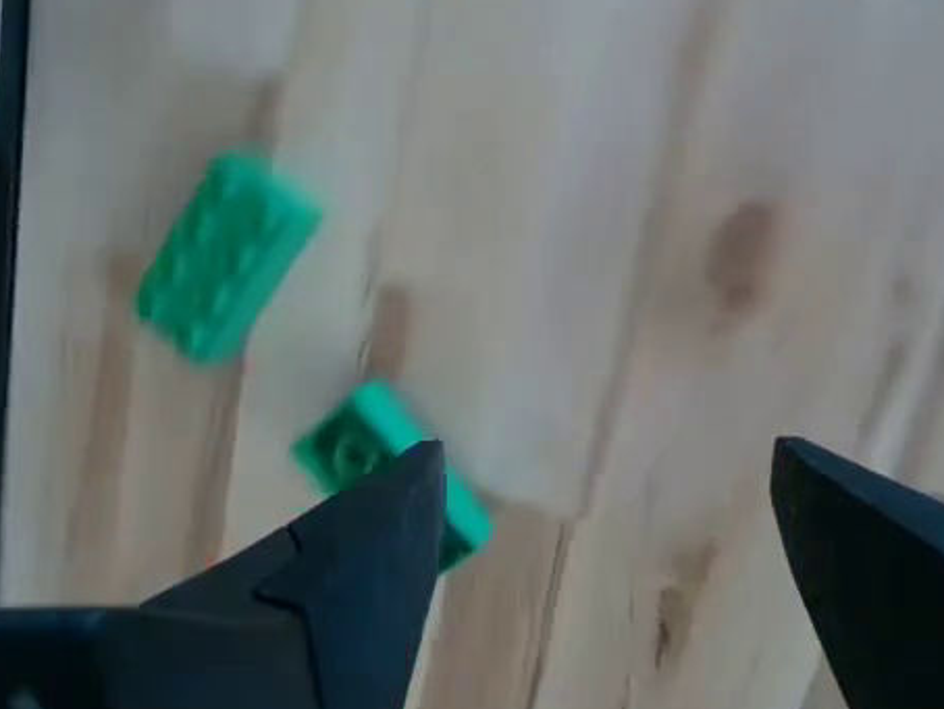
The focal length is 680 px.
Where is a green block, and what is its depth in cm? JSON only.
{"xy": [244, 227], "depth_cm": 20.7}
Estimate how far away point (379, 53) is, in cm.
21.3
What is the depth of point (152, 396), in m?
0.24
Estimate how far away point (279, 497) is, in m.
0.25
